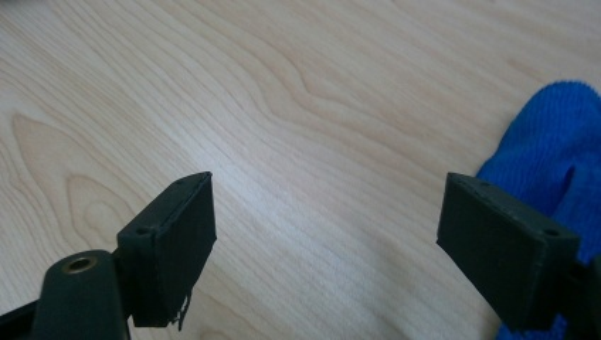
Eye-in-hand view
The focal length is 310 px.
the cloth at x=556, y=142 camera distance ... 0.130 m.
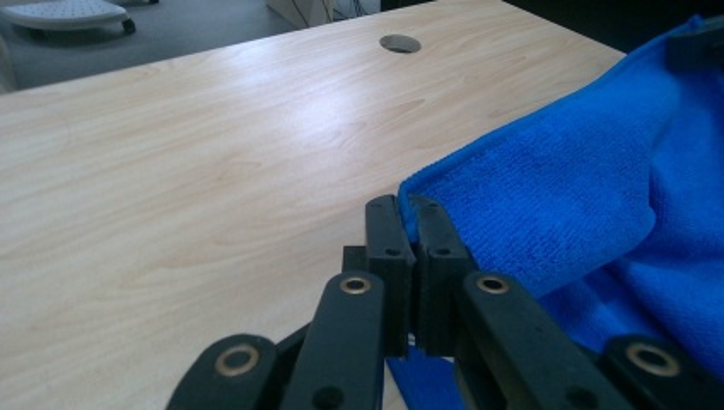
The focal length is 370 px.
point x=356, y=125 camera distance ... 0.318 m.
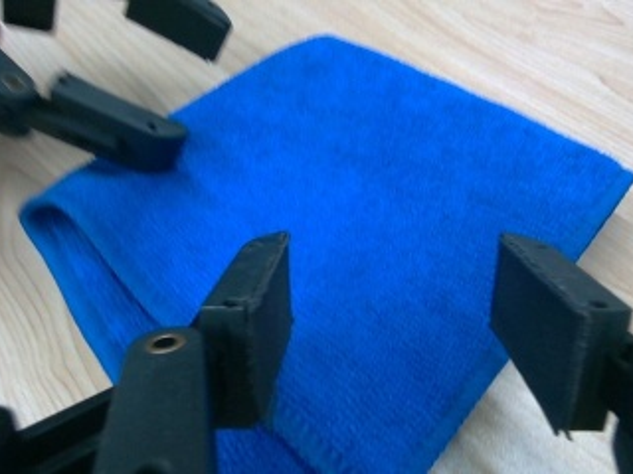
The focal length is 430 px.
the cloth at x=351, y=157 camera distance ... 0.155 m.
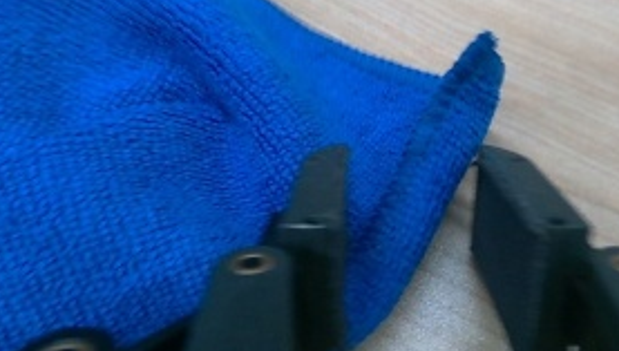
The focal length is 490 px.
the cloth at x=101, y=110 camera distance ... 0.092 m.
